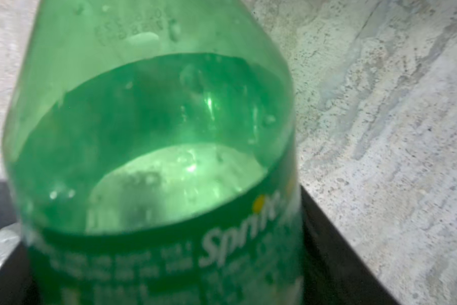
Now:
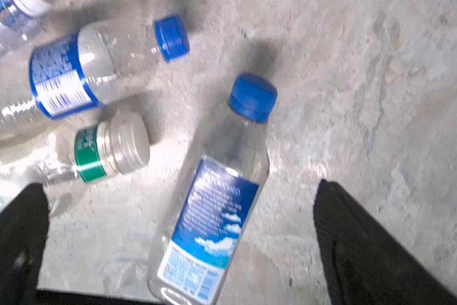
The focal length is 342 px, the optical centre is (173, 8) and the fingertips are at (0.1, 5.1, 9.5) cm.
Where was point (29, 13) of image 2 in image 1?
out of view
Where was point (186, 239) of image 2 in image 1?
out of view
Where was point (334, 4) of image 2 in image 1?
[368, 235]
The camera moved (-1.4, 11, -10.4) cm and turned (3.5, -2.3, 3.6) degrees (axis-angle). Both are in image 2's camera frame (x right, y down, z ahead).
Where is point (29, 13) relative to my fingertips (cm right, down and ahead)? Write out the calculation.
Same point in image 1: out of view, so can't triangulate
Depth ≈ 26.9 cm
Right of the camera = (x − centre x) × depth / focal length = (29 − 173) × 26.9 / 342 = -11.3 cm
Down from the camera = (y − centre y) × depth / focal length = (13 − 8) × 26.9 / 342 = 0.4 cm
Offset = (right, down, depth) − fingertips = (-11.3, 0.4, 26.9) − (0.1, 5.1, 9.5) = (-11.4, -4.7, 17.4) cm
Between the fingers? no
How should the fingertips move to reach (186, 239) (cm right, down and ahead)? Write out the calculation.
Same point in image 1: out of view, so can't triangulate
Depth ≈ 22.6 cm
Right of the camera ≈ 0.8 cm
Down from the camera ≈ 14.3 cm
Offset = (right, down, depth) − fingertips = (0.8, 14.3, 22.6) − (0.1, 5.1, 9.5) = (0.7, 9.2, 13.1) cm
Between the fingers? no
